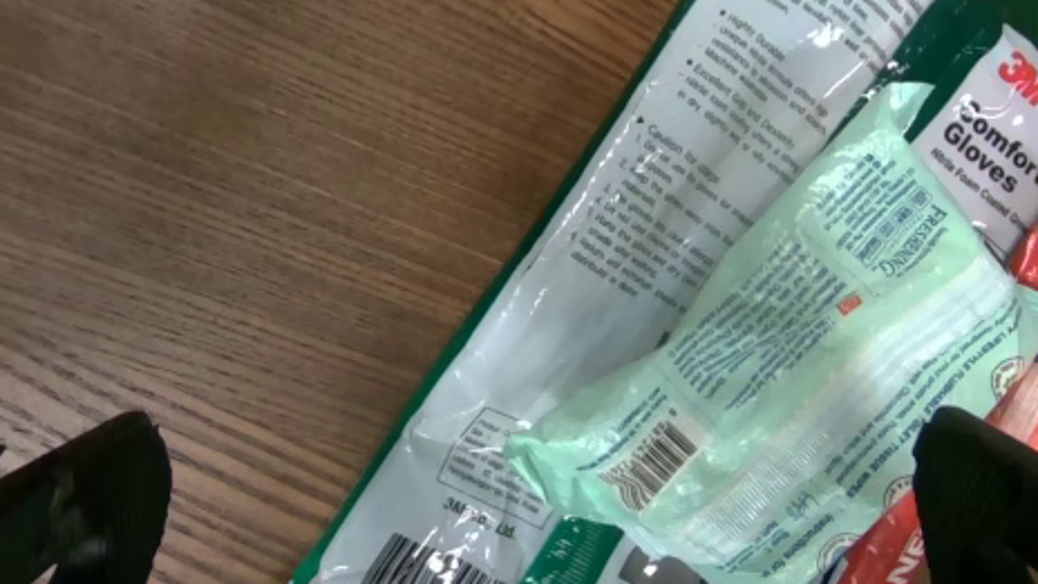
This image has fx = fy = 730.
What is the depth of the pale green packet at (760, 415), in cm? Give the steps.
True size ≈ 10.6 cm
Edges: (631, 537), (967, 222)
Size in the image = √((967 - 631)² + (537 - 222)²) = 461 px
Distance from the camera = focal length · true size / size in the image = 730 · 10.6 / 461 = 16.8 cm
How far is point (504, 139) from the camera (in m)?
0.189
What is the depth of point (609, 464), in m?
0.165
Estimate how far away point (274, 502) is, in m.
0.189
